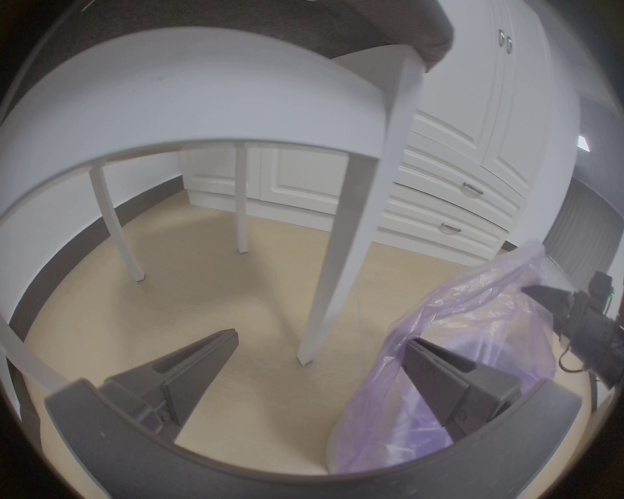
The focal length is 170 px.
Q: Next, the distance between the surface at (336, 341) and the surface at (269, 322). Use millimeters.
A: 152
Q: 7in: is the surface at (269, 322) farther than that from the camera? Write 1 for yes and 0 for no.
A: 1
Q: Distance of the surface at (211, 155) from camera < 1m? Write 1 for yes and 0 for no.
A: 1
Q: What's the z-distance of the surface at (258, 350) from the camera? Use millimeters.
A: 294
